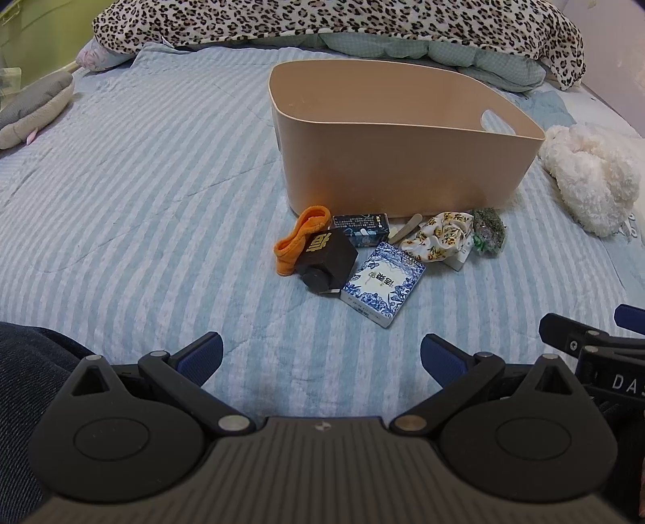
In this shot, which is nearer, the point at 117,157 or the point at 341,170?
the point at 341,170

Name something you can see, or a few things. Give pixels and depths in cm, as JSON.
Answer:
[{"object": "dark small box", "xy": [361, 229], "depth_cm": 26.5}, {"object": "floral scrunchie", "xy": [440, 236], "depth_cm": 25.6}, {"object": "tan bin", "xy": [403, 153], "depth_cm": 22.8}, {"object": "blue-and-white patterned box", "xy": [383, 290], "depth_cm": 23.4}, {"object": "pale flat stick", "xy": [404, 233], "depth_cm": 28.6}, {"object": "striped bed", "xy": [141, 181], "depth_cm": 31.9}]

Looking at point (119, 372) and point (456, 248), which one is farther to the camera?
point (456, 248)

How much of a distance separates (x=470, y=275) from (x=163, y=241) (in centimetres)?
30.5

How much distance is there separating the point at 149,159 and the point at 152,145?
0.125ft

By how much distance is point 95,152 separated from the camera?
1.165 feet

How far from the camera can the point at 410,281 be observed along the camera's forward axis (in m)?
0.241

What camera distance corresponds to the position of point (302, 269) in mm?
240

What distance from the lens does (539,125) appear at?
552 mm

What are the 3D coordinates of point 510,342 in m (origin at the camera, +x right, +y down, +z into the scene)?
(0.174, 0.074, 0.234)

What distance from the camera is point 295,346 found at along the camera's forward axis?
225mm

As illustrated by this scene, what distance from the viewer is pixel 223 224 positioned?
0.939 ft

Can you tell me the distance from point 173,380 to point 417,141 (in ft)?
0.748

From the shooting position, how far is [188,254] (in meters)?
0.262

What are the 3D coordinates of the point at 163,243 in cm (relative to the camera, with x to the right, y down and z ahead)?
(-15.8, -1.9, 26.8)

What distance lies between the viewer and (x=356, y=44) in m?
0.651

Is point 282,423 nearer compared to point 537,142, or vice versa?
point 282,423

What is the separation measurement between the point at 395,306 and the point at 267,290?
105mm
